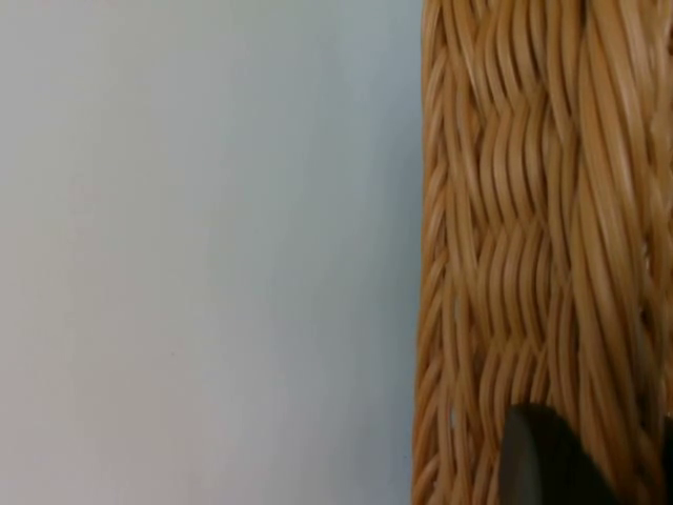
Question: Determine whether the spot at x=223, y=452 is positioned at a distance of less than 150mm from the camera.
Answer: no

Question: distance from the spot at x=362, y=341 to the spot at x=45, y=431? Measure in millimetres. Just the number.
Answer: 157

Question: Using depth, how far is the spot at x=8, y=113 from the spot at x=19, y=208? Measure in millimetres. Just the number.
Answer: 34

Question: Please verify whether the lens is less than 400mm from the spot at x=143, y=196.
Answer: yes

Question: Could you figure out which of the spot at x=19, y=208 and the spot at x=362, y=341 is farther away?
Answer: spot at x=362, y=341

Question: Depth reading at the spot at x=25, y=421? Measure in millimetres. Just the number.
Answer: 216

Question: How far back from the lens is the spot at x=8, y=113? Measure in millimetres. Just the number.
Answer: 227

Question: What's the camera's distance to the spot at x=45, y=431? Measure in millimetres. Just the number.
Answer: 220

